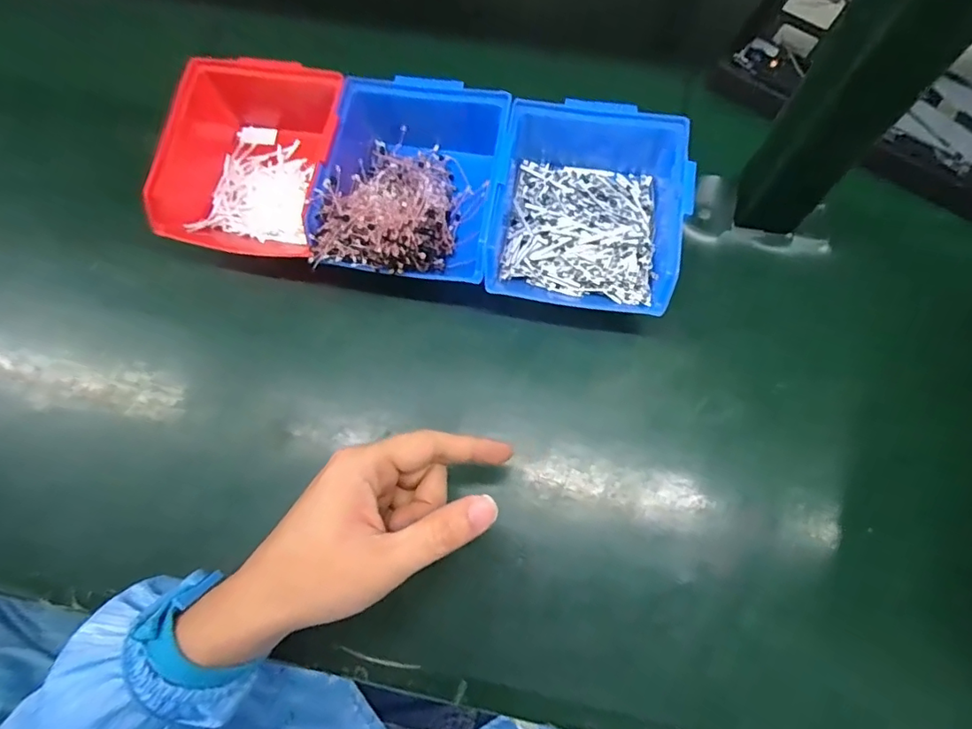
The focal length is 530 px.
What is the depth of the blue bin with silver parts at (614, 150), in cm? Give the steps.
Edge pixels: (605, 102), (571, 307)
True size ≈ 14.9 cm
Size in the image = √((605 - 571)² + (307 - 102)²) = 208 px
Distance from the camera = focal length · true size / size in the image = 530 · 14.9 / 208 = 38.0 cm
